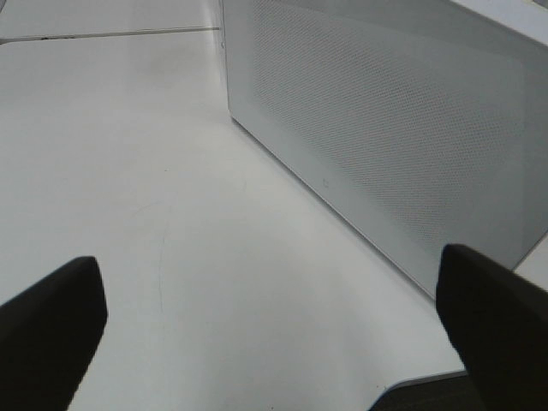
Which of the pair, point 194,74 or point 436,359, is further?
point 194,74

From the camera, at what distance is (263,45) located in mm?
386

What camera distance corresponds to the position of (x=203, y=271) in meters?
0.374

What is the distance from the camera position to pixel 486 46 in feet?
0.733

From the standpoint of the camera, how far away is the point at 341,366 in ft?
1.063

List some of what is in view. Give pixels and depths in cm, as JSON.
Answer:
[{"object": "white perforated microwave panel", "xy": [385, 128], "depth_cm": 30.9}]

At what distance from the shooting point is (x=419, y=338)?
0.339 metres

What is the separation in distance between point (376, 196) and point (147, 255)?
0.209 meters

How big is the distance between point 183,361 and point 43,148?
0.295 metres

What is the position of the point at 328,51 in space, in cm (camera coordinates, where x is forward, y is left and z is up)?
(32.0, -4.2, 10.2)

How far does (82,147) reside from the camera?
1.555 feet

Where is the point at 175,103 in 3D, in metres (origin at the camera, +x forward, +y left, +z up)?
(0.529, 0.120, 0.104)

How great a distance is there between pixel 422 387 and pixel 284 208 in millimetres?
193

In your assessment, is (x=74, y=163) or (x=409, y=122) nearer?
(x=409, y=122)

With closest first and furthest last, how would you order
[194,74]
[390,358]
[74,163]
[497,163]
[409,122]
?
[497,163]
[409,122]
[390,358]
[74,163]
[194,74]

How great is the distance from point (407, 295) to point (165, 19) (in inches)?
21.38

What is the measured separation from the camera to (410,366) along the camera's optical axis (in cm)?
32.6

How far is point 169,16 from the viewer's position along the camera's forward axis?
2.196ft
